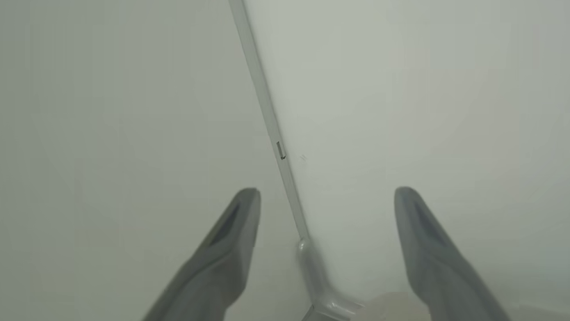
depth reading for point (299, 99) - 612 millimetres
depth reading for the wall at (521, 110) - 399 millimetres
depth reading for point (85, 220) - 420 millimetres
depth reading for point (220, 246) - 85 millimetres
